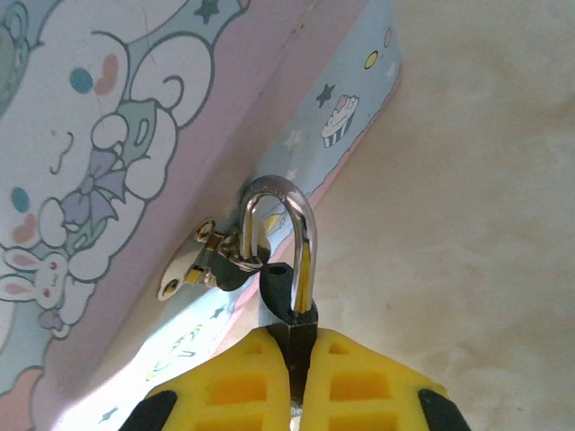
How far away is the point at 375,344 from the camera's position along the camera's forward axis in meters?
0.128

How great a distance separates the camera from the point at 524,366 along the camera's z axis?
11.2cm

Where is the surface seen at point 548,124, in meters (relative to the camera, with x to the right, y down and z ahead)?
(0.085, -0.031, 0.114)

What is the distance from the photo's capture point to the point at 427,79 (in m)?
0.128

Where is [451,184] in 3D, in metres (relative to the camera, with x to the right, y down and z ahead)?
(0.057, -0.012, 0.123)

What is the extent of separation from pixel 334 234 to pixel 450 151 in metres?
0.051

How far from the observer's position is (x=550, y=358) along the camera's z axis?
11.0cm

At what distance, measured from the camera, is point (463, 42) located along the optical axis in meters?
0.124

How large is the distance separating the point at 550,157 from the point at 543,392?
75mm

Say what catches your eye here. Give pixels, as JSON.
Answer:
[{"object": "pastel cartoon-print tin box", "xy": [135, 108]}]

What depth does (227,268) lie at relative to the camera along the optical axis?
0.091 metres

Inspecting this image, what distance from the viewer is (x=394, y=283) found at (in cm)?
12.7

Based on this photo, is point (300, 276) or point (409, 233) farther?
point (409, 233)

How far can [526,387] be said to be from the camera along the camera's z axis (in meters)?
0.111

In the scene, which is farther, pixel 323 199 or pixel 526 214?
pixel 323 199

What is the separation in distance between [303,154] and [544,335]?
0.313ft

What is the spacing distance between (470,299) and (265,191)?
0.084 meters
